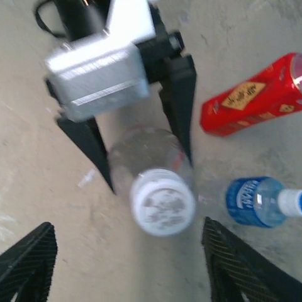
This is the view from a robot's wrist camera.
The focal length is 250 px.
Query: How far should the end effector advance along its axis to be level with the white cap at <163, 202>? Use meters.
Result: 0.021m
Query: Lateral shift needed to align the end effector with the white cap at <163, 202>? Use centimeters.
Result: right: 1.6cm
